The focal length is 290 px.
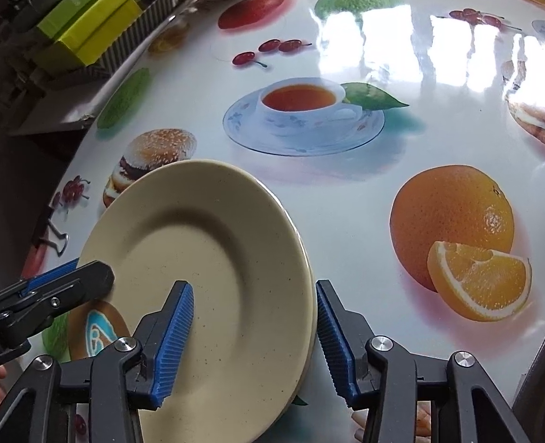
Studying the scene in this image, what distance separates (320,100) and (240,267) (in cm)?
11.8

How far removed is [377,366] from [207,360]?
0.232ft

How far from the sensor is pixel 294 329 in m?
0.095

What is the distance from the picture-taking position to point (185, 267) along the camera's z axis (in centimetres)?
13.2

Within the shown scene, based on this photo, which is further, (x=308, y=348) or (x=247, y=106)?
(x=247, y=106)

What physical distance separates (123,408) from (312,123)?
16.6 centimetres

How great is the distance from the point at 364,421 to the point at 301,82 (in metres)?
0.201

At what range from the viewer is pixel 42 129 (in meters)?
0.432

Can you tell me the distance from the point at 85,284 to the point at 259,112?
0.503 ft

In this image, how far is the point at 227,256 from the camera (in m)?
0.124

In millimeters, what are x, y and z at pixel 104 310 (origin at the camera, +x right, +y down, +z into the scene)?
(-94, 52, 140)

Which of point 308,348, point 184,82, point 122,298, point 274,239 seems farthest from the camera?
point 184,82

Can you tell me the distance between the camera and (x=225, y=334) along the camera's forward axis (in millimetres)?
112

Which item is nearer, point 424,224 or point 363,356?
point 363,356

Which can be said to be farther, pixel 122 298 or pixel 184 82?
pixel 184 82

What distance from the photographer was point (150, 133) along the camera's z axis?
0.747ft

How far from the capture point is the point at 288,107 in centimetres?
17.9

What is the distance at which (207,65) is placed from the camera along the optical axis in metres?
0.238

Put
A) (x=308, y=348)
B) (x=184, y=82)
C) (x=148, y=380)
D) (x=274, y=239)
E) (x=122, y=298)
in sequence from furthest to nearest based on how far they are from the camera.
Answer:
(x=184, y=82), (x=122, y=298), (x=274, y=239), (x=308, y=348), (x=148, y=380)

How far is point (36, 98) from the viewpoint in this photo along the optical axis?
0.549 meters

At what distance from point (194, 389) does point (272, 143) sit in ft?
0.458

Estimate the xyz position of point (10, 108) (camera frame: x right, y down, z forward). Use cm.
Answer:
(-77.4, -33.3, 55.3)

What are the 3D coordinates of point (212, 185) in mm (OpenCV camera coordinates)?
(-27, -16, 131)
